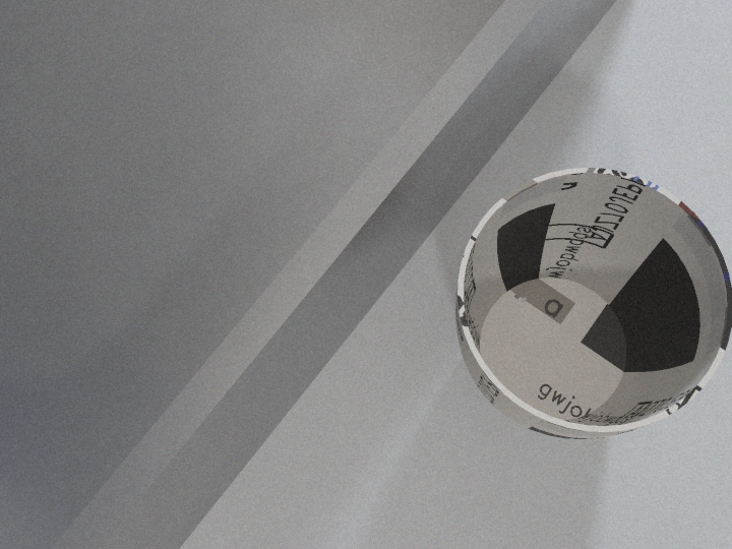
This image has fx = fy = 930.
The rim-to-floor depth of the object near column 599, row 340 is 7 centimetres.
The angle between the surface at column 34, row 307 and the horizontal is 0°.
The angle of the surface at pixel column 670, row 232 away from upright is 2°.
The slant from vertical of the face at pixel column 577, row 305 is 90°.
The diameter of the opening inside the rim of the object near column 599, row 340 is 6 centimetres.
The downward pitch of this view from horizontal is 74°.
